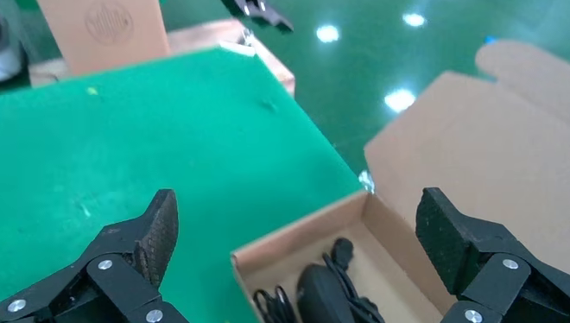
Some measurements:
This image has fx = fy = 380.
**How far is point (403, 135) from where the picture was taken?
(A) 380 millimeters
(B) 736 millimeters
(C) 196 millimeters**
(A) 380 millimeters

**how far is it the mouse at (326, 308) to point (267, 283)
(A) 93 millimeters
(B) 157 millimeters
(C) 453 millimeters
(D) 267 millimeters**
(A) 93 millimeters

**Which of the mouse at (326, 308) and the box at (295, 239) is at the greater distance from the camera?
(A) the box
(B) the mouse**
(A) the box

